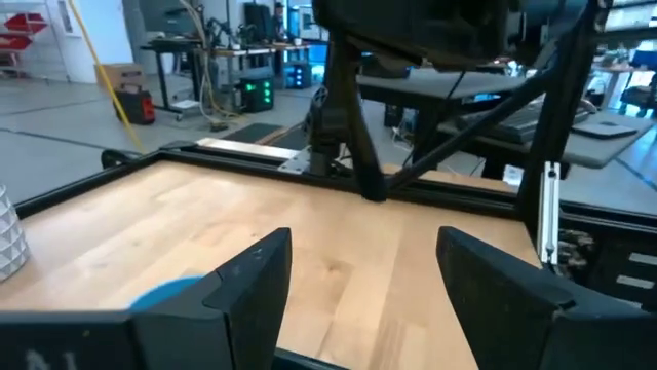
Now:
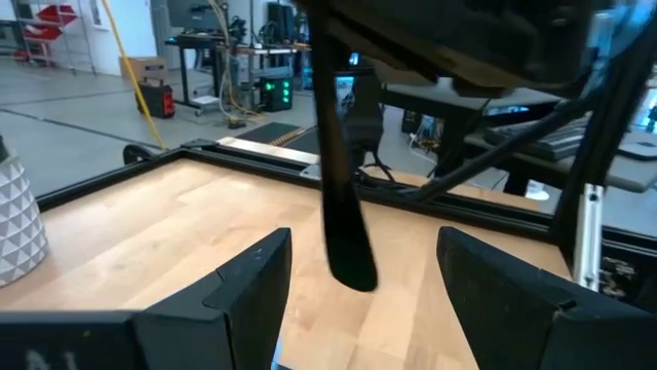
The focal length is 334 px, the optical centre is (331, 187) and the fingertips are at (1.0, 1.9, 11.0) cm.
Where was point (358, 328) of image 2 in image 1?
[334, 306]
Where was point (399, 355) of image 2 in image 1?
[372, 327]
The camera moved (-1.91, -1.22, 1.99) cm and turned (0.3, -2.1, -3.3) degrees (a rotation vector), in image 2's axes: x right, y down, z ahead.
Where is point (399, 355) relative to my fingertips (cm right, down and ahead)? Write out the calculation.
Same point in image 1: (372, 327)
Lens distortion: small
Without the rotation = (372, 327) rotated by (-0.3, 2.1, 3.3) degrees = (376, 332)
Disparity in x = 376 - 399 = -23 px
Pixels from centre = 376 - 331 = 45 px
Depth = (focal length * move right - pixels from centre * move ahead) / disparity = (334 * (-1.91) - 45 * 1.99) / (-23) = (-637.94 - 89.55) / (-23) = -727.49 / (-23) = 31.6 cm
Right of the camera ≈ 6.6 cm
Down from the camera ≈ 15.9 cm
From the fingertips = (right, down, depth) - fingertips = (6.6, 15.9, 31.6) - (1.0, 1.9, 11.0) = (5.6, 14.0, 20.6) cm
Between the fingers? no
